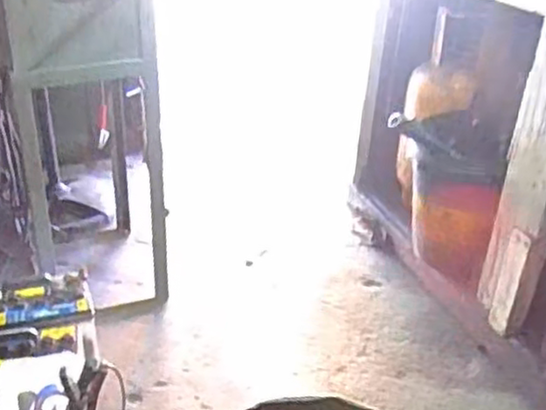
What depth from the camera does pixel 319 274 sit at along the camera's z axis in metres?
2.02

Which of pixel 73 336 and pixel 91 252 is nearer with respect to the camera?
pixel 73 336

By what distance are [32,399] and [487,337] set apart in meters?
1.29

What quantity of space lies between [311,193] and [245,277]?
0.45 meters

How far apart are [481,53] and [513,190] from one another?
1.667 ft

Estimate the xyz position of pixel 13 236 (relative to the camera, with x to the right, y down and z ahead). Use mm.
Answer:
(-765, 91, 1975)

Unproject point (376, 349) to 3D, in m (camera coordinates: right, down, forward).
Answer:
(0.239, 0.340, 1.656)

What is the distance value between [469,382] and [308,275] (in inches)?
22.71

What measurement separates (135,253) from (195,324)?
0.38 metres

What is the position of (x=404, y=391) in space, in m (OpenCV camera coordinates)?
(0.279, 0.404, 1.527)

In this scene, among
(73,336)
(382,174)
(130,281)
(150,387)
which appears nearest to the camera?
(73,336)

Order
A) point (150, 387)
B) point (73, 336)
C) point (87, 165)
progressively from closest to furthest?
point (73, 336), point (150, 387), point (87, 165)

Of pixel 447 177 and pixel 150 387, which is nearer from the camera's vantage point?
pixel 150 387

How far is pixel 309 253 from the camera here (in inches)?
81.22

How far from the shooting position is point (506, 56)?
185.6cm

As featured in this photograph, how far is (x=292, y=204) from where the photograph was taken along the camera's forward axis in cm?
222.7

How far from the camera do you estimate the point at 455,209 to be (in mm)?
1731

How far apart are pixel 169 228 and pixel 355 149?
754mm

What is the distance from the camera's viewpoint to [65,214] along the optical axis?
2.18 m

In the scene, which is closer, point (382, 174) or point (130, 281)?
point (130, 281)

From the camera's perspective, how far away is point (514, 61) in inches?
72.49

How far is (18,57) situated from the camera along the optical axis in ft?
4.57

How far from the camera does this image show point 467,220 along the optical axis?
1712mm
